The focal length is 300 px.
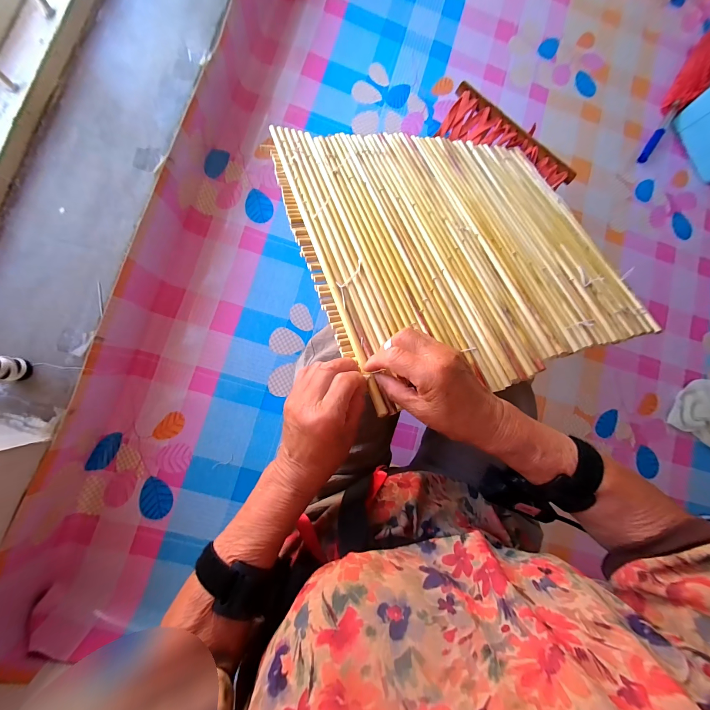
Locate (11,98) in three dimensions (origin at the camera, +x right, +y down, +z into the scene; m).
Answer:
(-0.578, -0.431, 0.506)

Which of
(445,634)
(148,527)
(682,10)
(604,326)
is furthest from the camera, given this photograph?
(682,10)

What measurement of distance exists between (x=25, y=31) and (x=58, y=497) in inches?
32.63

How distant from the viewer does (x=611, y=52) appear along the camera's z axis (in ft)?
2.916

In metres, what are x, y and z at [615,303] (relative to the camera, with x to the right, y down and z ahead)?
(0.377, -0.075, 0.435)

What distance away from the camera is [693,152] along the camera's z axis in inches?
34.18

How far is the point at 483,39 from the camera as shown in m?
0.859

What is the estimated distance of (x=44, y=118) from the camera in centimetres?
53.9

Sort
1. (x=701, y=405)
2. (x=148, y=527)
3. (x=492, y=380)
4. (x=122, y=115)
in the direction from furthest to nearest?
(x=701, y=405)
(x=148, y=527)
(x=122, y=115)
(x=492, y=380)

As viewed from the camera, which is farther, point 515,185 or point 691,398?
point 691,398

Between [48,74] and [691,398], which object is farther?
[691,398]

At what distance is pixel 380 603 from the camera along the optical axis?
0.665 feet

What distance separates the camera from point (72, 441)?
0.590m

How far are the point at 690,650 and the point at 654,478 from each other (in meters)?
0.819

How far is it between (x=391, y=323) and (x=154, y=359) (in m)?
0.612

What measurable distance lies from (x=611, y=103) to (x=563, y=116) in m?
0.158

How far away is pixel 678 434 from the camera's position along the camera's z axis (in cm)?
78.1

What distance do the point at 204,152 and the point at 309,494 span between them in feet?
2.606

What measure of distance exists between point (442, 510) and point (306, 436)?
0.181 metres

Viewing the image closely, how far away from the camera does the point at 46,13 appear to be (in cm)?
52.7

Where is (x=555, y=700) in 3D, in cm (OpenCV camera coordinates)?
(10.0, 17.2, 15.0)

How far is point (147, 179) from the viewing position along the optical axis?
1.873 feet

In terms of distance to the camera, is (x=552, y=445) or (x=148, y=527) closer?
(x=552, y=445)
